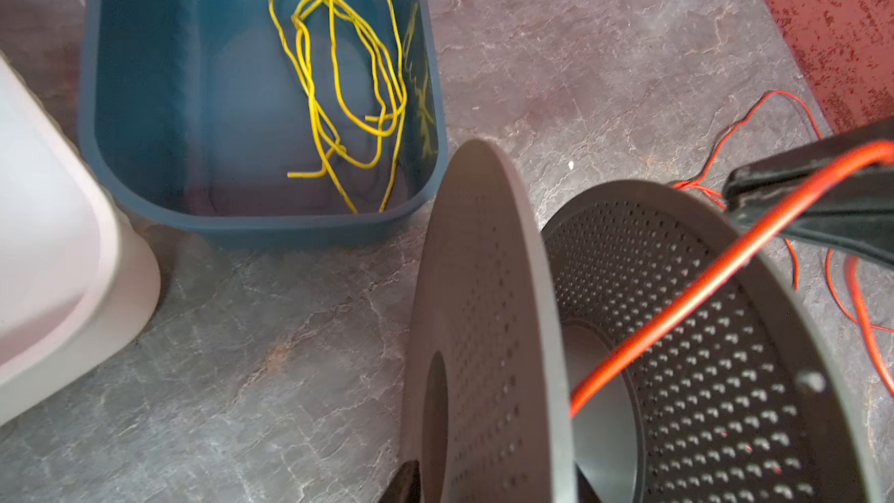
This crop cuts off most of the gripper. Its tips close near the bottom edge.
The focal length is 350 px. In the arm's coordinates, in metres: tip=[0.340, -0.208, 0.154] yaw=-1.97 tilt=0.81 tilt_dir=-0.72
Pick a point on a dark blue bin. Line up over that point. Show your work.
Dark blue bin: at (192, 100)
Spot straight below the gripper: (415, 430)
Gap right in the image ≈ -0.153 m
Gap up in the image ≈ 0.191 m
Image right, in the arm's axes = (cos(yaw), sin(yaw)) = (cos(-1.97), sin(-1.97)) = (-0.389, -0.921)
Image up, in the arm's axes = (-sin(yaw), cos(yaw)) = (0.921, -0.389)
Move = gap right * image right + gap up * image up = -0.153 * (-0.389, -0.921) + 0.191 * (0.921, -0.389) = (0.235, 0.067) m
Goal = tip + move = (0.340, -0.208) + (0.235, 0.067) = (0.575, -0.141) m
Distance to move = sqrt(0.235^2 + 0.067^2) = 0.244 m
Lined up before moving (within 0.02 m)? 0.244 >= 0.02, so no
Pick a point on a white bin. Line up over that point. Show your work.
White bin: at (87, 316)
Spot straight below the gripper: (415, 430)
Gap right in the image ≈ -0.139 m
Gap up in the image ≈ 0.050 m
Image right, in the arm's axes = (cos(yaw), sin(yaw)) = (cos(-1.97), sin(-1.97)) = (-0.389, -0.921)
Image up, in the arm's axes = (-sin(yaw), cos(yaw)) = (0.921, -0.389)
Move = gap right * image right + gap up * image up = -0.139 * (-0.389, -0.921) + 0.050 * (0.921, -0.389) = (0.100, 0.109) m
Goal = tip + move = (0.340, -0.208) + (0.100, 0.109) = (0.440, -0.099) m
Distance to move = sqrt(0.100^2 + 0.109^2) = 0.148 m
Lined up before moving (within 0.02 m)? 0.148 >= 0.02, so no
